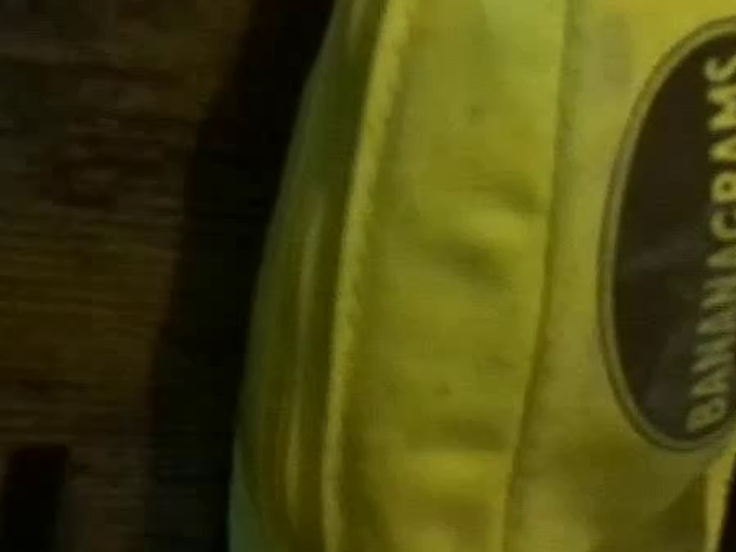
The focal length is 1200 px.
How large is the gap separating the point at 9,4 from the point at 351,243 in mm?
65

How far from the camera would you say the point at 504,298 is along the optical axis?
14.8 cm

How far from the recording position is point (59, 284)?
0.182m

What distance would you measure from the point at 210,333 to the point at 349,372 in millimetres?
44

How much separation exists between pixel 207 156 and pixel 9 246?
0.033 metres

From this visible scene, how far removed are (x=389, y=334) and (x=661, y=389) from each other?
0.113ft

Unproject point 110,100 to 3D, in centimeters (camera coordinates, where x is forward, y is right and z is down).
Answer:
(17.9, -3.8, -2.6)

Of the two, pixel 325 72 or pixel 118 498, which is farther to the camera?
pixel 118 498

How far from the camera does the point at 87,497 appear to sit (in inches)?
7.52

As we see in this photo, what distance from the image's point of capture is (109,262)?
0.184m

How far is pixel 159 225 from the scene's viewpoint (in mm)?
185

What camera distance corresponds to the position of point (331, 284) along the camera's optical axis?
15.1 cm

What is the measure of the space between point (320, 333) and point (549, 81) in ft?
0.132

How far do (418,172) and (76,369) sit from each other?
70 mm

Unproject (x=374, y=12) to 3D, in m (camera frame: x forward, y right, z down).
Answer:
(0.148, 0.000, -0.031)

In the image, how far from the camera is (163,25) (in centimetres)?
17.8

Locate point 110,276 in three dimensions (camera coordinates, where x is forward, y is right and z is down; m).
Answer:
(0.184, -0.040, 0.000)

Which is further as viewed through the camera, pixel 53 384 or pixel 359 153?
pixel 53 384

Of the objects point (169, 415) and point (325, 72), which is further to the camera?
point (169, 415)

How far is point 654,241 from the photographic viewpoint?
14.8 centimetres

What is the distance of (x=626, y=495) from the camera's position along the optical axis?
0.161 meters
